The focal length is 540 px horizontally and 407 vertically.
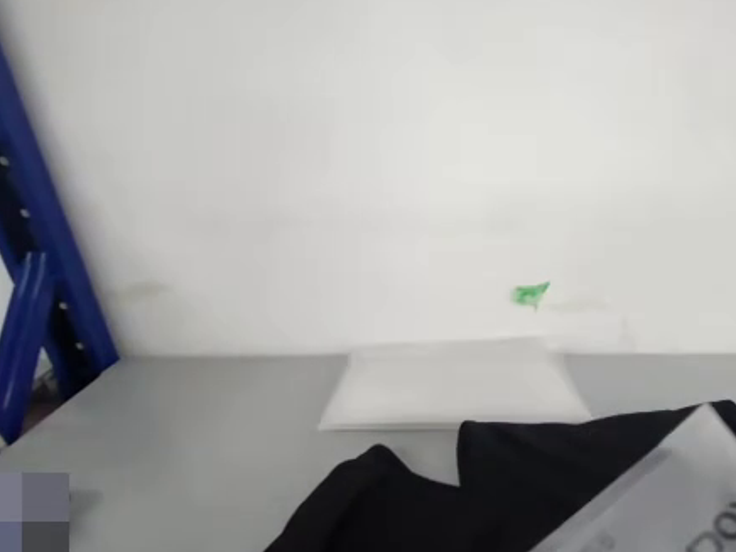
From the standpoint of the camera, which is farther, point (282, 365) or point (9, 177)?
point (282, 365)

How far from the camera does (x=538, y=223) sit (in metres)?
0.493

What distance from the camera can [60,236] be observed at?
0.566 meters

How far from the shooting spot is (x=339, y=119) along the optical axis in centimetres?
47.6

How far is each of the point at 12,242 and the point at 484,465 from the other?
47.3cm

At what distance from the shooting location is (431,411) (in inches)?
17.85

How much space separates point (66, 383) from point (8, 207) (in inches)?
9.80

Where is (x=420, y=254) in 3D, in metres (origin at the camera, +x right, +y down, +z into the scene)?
(0.056, -0.029, 0.535)

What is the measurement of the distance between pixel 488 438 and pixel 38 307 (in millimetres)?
429

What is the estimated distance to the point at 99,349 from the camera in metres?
0.640

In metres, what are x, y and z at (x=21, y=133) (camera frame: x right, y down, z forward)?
(-0.267, -0.156, 0.511)

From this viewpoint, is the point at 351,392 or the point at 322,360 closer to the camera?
the point at 351,392

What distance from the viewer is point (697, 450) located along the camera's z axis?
0.236m

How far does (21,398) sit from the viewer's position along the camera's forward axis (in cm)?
56.5

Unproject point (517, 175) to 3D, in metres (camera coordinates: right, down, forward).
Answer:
(0.139, -0.123, 0.474)

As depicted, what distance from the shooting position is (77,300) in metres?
0.610

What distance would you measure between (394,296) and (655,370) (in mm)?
287

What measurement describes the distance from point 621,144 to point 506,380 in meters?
0.306

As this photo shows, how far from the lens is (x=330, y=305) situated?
0.576 metres

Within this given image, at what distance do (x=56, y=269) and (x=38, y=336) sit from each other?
80mm
